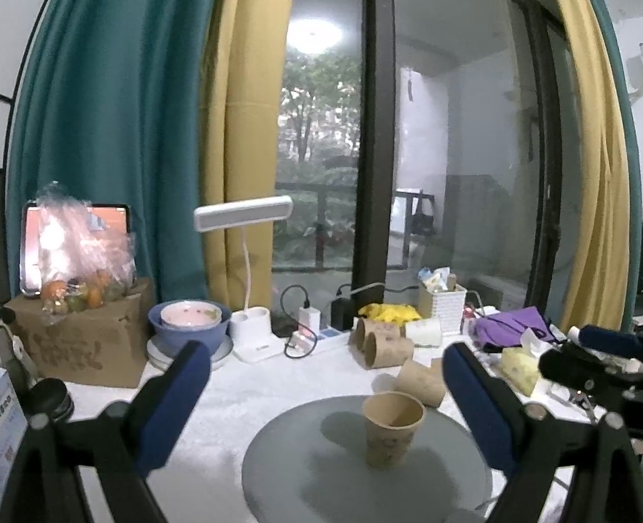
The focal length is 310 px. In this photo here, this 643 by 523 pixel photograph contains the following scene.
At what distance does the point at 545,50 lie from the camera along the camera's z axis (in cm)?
85.5

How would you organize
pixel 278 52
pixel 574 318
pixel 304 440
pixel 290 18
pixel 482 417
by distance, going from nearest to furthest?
pixel 482 417
pixel 304 440
pixel 278 52
pixel 290 18
pixel 574 318

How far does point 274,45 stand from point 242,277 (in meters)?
0.466

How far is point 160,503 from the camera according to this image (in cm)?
22.5

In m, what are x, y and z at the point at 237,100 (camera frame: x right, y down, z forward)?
(-0.154, -0.295, 0.502)

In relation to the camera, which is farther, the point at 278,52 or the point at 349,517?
the point at 278,52

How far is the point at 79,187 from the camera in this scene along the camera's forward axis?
1.585 ft

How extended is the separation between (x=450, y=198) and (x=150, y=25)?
937 mm

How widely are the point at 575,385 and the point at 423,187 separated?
2.637 ft

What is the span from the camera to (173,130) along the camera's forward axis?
49.1 centimetres

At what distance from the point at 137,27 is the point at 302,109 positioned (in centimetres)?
45.4

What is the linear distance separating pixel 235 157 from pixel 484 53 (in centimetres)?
98.7

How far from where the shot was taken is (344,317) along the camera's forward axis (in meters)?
0.681

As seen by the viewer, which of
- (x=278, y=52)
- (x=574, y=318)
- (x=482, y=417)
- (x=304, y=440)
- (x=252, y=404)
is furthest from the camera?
(x=574, y=318)

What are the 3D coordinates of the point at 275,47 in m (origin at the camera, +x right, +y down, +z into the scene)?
(-0.087, -0.403, 0.482)

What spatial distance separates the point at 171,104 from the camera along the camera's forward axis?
0.479 m

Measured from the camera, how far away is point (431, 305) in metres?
0.700

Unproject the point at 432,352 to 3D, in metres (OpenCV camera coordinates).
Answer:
(0.244, 0.199, 0.634)

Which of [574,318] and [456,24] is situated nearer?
[456,24]

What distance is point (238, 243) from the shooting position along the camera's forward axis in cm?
59.8

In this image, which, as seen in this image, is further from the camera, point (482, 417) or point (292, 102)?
point (292, 102)

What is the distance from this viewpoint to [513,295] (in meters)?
1.154

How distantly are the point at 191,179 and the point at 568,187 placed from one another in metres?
1.416
